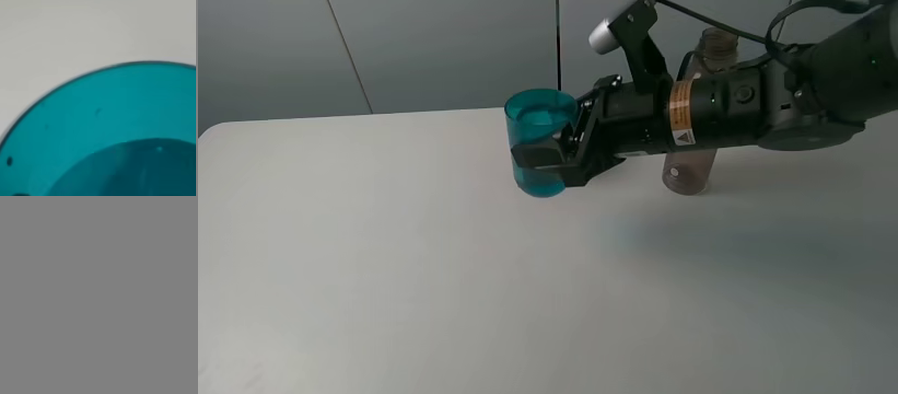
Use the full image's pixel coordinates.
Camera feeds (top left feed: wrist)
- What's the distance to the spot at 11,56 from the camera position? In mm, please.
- Around 447 mm
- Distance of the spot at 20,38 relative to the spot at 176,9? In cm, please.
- Around 17.6 cm
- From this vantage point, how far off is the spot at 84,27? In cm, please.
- Around 46.1 cm
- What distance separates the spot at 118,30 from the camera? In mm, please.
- Around 449 mm
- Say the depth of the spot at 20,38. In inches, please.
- Around 18.4 in
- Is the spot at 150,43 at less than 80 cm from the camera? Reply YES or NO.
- YES
